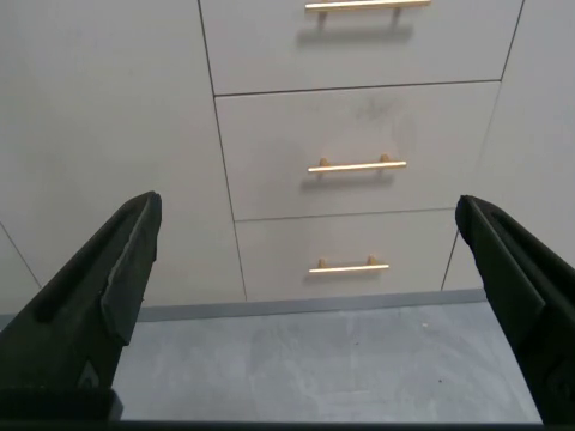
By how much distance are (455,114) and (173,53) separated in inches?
17.07

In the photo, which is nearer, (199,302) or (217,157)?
(217,157)

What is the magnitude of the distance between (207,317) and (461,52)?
701 mm

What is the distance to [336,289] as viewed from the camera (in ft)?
2.894

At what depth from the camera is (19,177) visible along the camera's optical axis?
646 millimetres

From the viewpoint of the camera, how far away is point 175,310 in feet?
2.894

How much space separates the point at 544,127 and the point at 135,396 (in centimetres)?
87.6

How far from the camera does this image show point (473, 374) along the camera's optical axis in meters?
0.771

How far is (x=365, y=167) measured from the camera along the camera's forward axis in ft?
2.139

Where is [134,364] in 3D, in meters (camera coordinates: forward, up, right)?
(0.800, -0.306, -0.314)

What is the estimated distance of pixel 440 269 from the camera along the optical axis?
85.6 centimetres

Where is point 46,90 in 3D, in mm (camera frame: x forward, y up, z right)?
(556, 180, -347)

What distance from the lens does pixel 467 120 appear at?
625 mm

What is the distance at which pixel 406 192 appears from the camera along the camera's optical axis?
709 millimetres

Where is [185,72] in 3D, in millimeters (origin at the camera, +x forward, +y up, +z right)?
(551, 203, -145)

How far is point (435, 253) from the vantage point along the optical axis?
32.23 inches

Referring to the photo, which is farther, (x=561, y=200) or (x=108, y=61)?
(x=561, y=200)

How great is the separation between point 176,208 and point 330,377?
44.1cm

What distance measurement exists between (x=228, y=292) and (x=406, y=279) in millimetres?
397

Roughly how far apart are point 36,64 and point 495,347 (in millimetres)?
951
